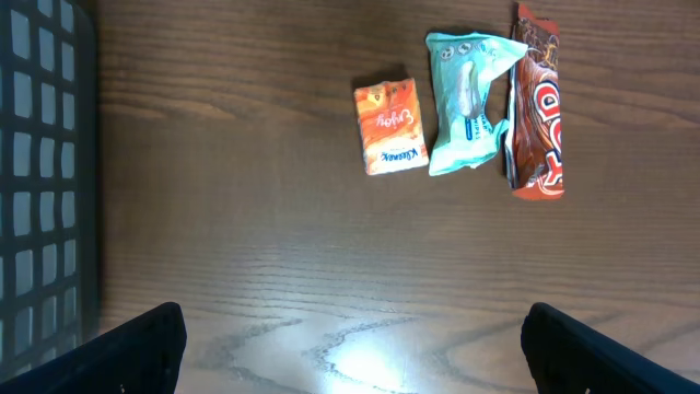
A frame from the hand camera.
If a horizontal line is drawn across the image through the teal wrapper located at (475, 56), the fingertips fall below it.
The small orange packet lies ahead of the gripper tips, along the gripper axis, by 23.0 centimetres.
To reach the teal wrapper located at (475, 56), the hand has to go right.
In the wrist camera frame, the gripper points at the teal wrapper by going up.
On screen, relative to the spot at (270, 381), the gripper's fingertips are higher.
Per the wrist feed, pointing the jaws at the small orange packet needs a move up.
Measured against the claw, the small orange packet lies right.
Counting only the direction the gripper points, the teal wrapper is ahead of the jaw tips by 23.4 centimetres.
